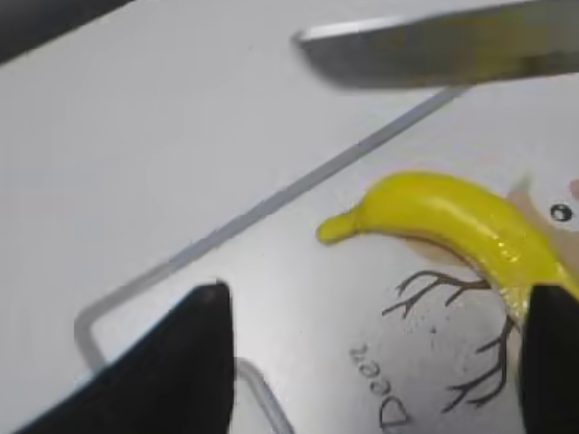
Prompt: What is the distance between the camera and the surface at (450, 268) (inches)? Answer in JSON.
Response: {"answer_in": 14.6}

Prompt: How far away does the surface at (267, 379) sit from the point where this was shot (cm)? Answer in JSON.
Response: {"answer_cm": 36.6}

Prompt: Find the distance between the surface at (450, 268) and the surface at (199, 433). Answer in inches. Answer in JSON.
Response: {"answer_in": 11.1}

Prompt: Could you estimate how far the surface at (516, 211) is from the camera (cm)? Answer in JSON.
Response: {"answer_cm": 34.6}

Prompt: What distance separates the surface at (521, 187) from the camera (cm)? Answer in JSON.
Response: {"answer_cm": 37.9}

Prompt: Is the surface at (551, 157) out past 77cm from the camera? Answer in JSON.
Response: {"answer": false}

